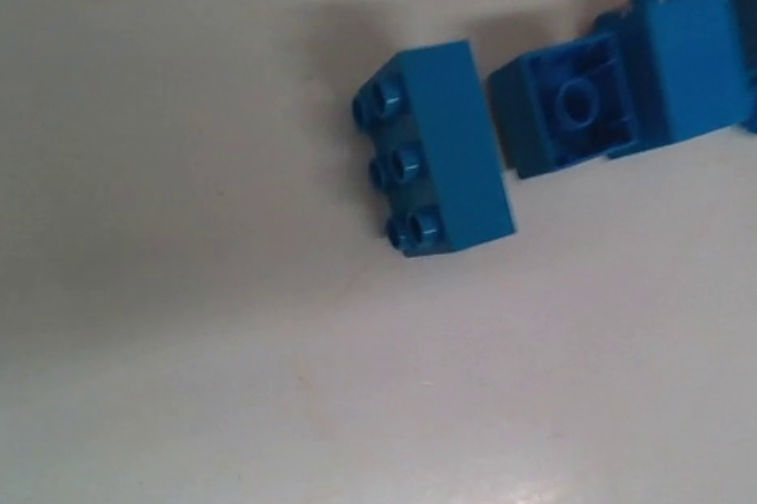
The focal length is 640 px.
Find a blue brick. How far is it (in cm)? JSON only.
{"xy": [561, 99], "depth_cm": 17.3}
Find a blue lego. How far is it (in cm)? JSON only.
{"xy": [423, 114], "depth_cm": 14.7}
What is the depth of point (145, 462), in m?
0.158
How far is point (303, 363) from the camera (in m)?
0.172
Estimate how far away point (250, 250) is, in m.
0.164
